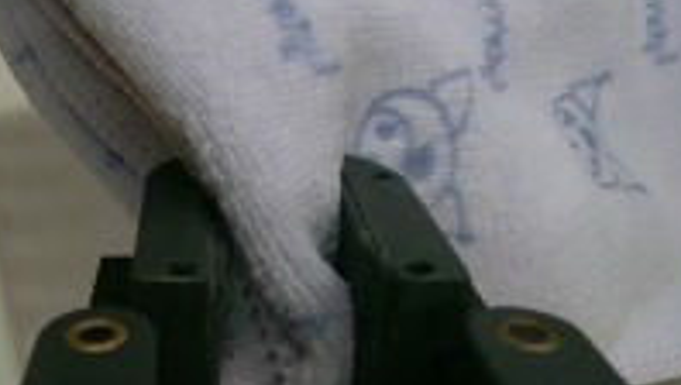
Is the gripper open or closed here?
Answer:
Partly open, with fabric between its fingers
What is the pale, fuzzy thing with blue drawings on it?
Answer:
A towel or cloth
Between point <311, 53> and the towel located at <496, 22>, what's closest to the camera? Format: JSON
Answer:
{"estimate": "point <311, 53>"}
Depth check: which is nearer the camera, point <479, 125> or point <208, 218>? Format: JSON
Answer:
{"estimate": "point <208, 218>"}
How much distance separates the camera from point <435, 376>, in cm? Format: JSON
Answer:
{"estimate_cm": 8.2}
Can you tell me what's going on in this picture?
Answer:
A dark two-fingered gripper has a fold of whitish fabric with blue cartoon-like drawings between its fingers.
